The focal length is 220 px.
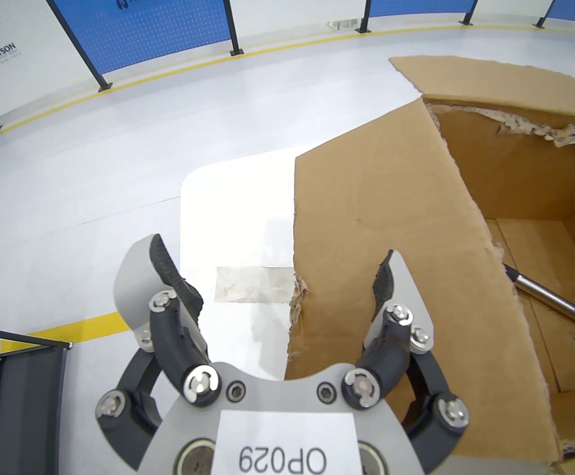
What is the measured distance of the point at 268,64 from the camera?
1.955 meters

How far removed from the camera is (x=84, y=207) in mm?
1243

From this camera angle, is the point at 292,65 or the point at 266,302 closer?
the point at 266,302

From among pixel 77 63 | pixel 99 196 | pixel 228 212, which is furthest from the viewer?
pixel 77 63

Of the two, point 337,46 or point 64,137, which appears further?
point 337,46

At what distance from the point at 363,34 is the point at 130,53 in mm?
2423

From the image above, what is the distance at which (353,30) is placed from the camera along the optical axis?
89.07 inches

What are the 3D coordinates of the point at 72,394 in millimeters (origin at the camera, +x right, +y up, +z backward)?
(-836, -611, -781)

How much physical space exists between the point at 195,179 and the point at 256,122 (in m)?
1.362

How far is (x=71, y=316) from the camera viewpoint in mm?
947

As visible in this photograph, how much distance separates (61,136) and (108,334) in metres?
1.857

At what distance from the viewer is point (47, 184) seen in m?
1.390

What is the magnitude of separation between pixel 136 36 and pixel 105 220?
1.967 meters

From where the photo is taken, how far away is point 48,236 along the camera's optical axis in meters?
1.174

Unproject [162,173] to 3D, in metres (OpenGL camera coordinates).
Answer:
(-0.733, 0.434, -1.323)

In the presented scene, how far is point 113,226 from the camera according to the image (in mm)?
1150

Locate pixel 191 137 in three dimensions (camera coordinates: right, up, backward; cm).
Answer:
(-61.6, 73.5, -147.4)

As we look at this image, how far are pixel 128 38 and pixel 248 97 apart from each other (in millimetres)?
1410

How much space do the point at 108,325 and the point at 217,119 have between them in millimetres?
1458

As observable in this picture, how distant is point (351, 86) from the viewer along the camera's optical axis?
5.487 feet

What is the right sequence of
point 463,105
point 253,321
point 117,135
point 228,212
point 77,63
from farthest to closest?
point 77,63 > point 117,135 > point 228,212 > point 253,321 > point 463,105

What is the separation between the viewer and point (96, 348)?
86.8 cm

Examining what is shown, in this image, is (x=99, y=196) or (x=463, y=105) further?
(x=99, y=196)
